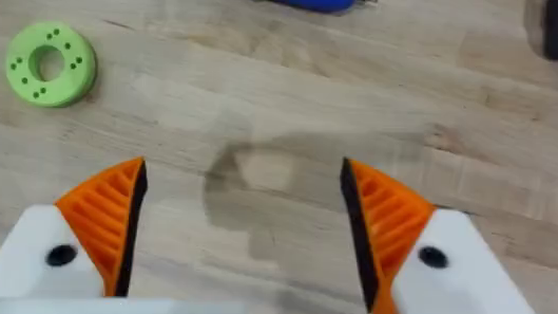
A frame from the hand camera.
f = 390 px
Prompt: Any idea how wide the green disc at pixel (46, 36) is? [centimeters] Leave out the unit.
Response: 9.2

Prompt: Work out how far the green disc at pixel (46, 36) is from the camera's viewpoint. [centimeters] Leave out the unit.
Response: 40.3

